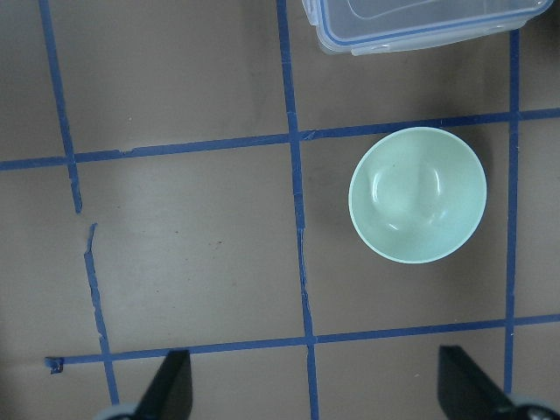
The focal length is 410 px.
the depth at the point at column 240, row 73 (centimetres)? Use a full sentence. The point at column 240, row 73 lies at roughly 42.9 cm from the camera.
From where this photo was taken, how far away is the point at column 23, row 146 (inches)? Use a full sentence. From where the picture was taken, the point at column 23, row 146 is about 17.4 in away.
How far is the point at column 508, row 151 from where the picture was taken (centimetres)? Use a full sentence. The estimated depth of the point at column 508, row 151 from the camera is 44.4 cm.
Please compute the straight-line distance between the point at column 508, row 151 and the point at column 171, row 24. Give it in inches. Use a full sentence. Between the point at column 508, row 151 and the point at column 171, row 24, the distance is 15.1 in.
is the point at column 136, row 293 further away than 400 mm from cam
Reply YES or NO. YES
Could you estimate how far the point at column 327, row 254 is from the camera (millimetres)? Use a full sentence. The point at column 327, row 254 is at a depth of 467 mm.
